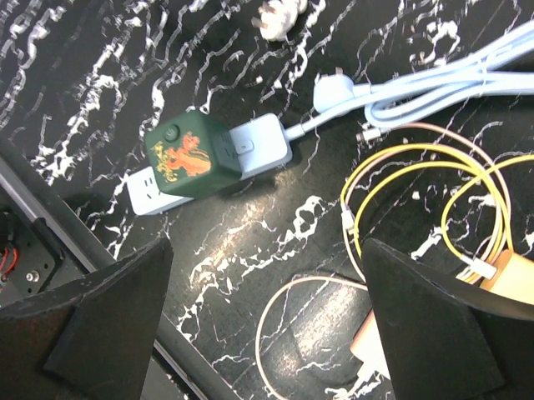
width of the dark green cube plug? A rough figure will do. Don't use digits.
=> seventy millimetres
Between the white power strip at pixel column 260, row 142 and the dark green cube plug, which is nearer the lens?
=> the dark green cube plug
